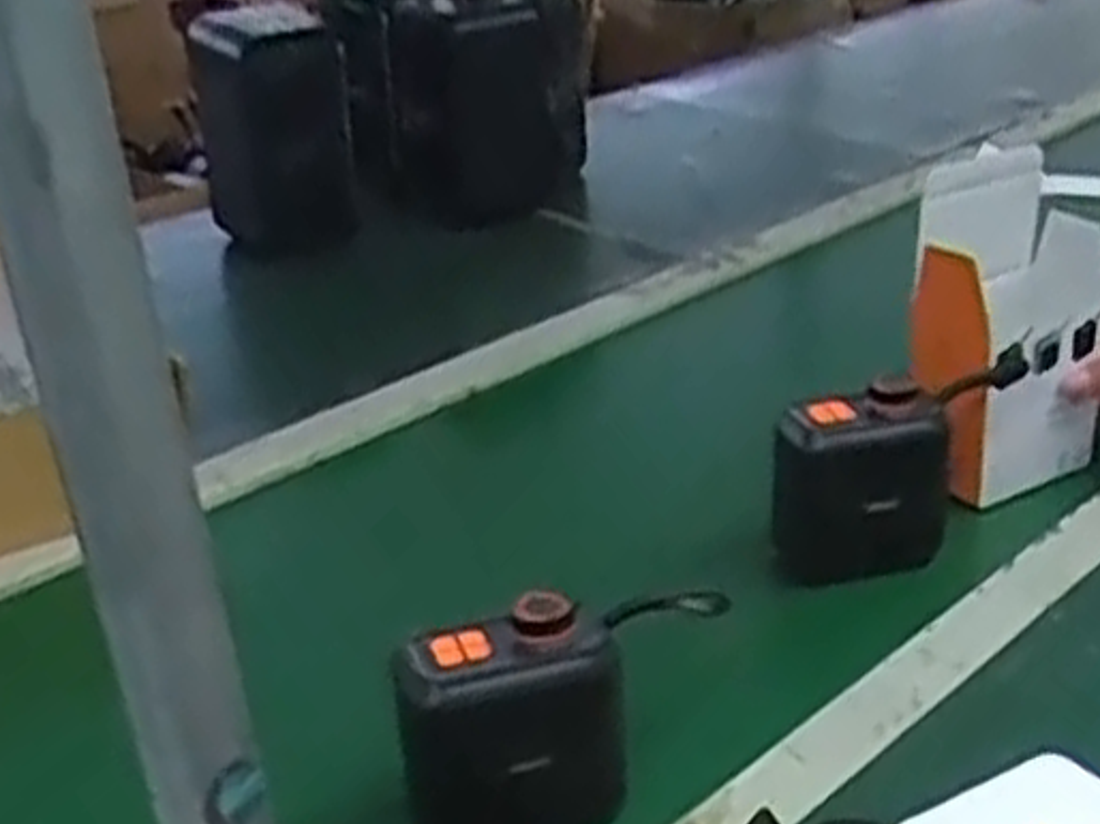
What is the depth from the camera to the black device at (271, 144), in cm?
125.3
